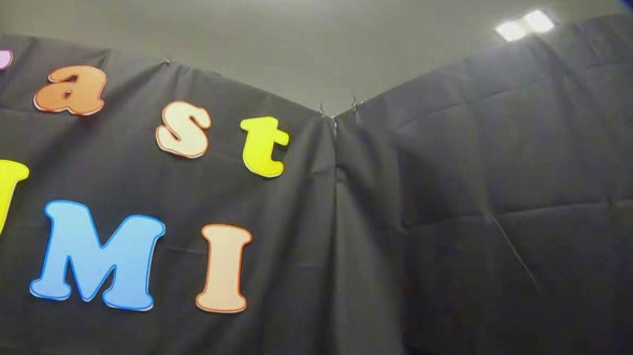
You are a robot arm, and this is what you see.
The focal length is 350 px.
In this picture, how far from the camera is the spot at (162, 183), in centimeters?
96.5
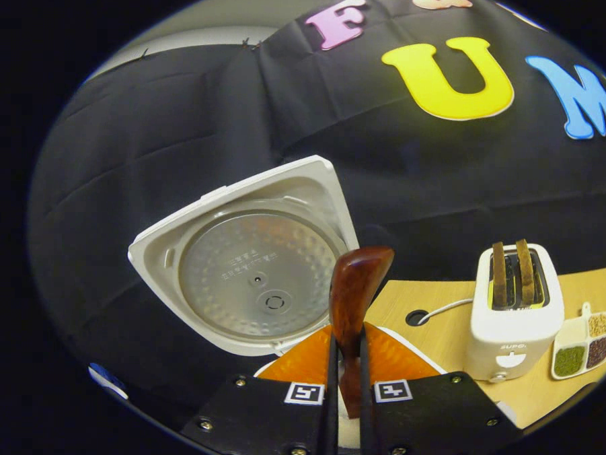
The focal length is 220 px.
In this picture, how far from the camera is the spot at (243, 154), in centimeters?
84.9
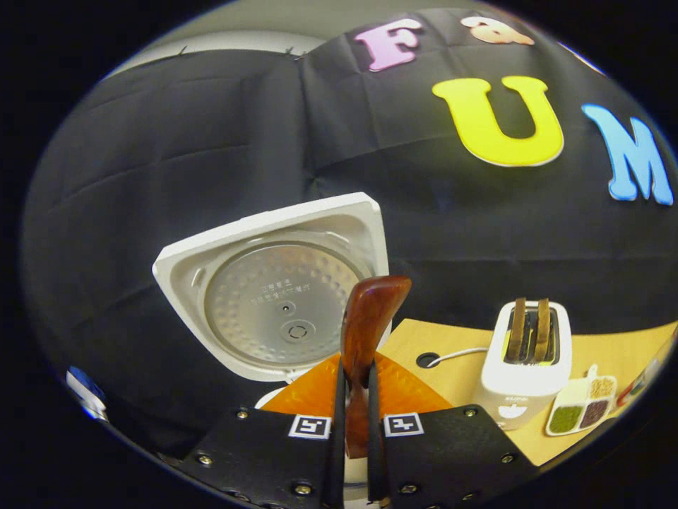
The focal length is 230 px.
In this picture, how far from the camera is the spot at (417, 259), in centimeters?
71.7
